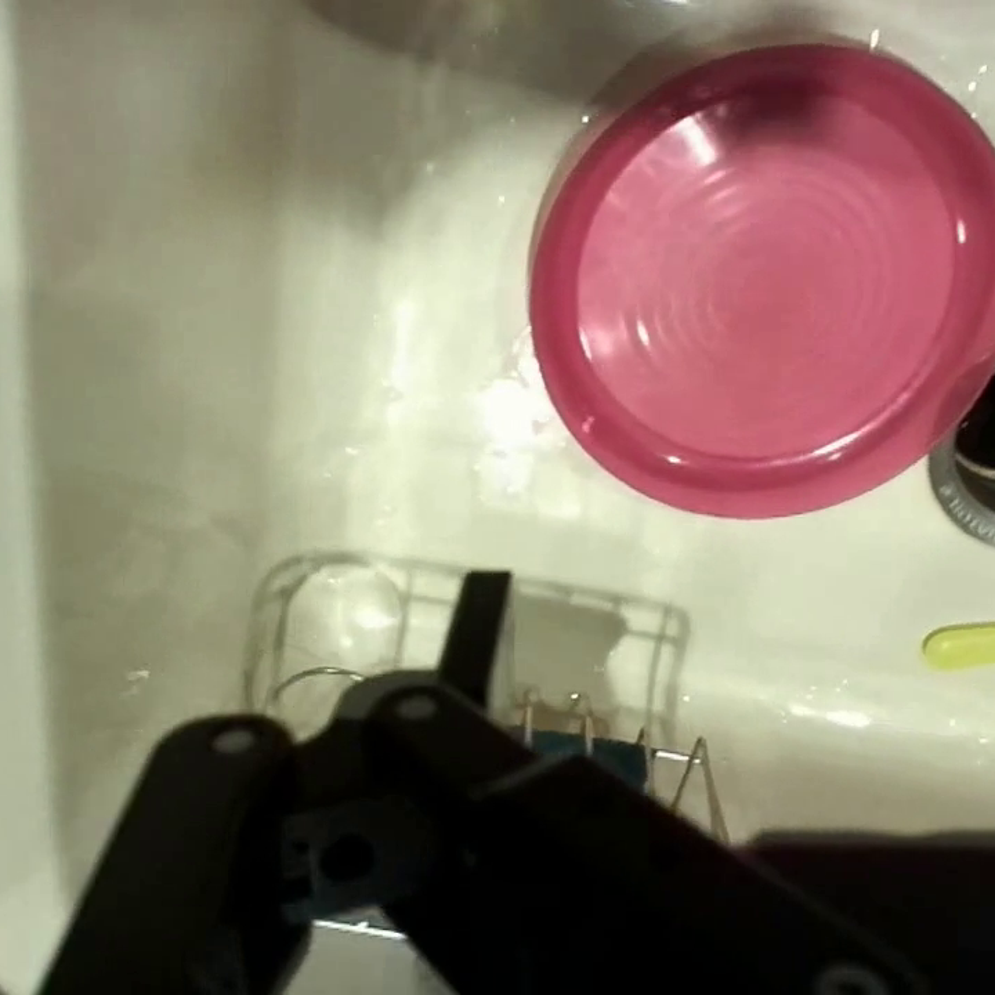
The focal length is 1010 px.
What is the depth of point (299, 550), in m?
0.439
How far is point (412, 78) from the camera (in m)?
0.359
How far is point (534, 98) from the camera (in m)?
0.364
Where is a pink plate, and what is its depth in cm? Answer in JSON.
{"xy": [781, 246], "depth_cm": 39.0}
